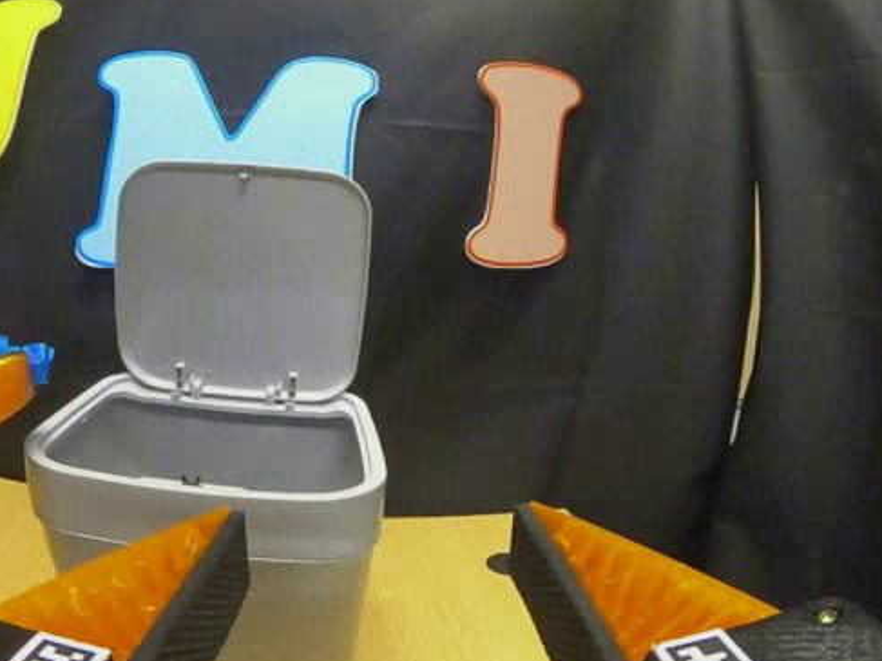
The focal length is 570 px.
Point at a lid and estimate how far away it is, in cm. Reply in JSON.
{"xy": [239, 232], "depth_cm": 40.9}
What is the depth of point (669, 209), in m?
0.71
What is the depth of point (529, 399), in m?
0.74
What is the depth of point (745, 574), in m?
0.59
